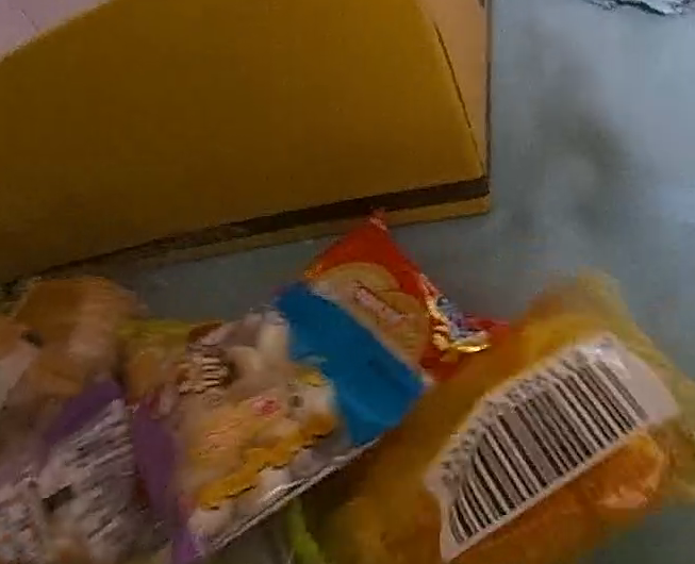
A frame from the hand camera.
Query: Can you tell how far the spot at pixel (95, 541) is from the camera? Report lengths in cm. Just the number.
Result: 17.8
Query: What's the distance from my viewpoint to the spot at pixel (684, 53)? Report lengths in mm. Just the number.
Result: 239
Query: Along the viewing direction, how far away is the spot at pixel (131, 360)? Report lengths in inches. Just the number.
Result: 8.1
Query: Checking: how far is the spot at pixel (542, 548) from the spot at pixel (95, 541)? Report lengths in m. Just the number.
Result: 0.136
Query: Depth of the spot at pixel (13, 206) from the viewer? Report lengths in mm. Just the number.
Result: 244
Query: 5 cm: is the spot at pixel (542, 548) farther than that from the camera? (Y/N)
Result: Y.
